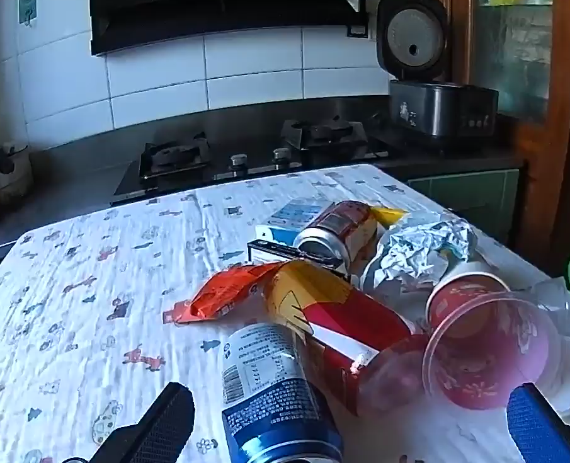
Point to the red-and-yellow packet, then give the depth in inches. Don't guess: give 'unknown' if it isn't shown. column 341, row 318, 10.1 inches
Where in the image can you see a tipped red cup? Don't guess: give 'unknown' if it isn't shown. column 480, row 348
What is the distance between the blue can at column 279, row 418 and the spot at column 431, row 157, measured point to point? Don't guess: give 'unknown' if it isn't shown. The actual distance between the blue can at column 279, row 418 and the spot at column 431, row 157 is close to 35.9 inches.
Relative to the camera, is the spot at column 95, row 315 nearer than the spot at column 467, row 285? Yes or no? no
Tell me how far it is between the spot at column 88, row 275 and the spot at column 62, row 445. Taking depth into account, the spot at column 88, row 275 and the spot at column 62, row 445 are 11.6 inches apart.
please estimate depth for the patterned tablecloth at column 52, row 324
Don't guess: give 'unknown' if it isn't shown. Seen from the camera, the patterned tablecloth at column 52, row 324 lies at a depth of 15.6 inches.
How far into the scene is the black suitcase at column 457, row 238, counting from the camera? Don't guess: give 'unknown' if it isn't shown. unknown
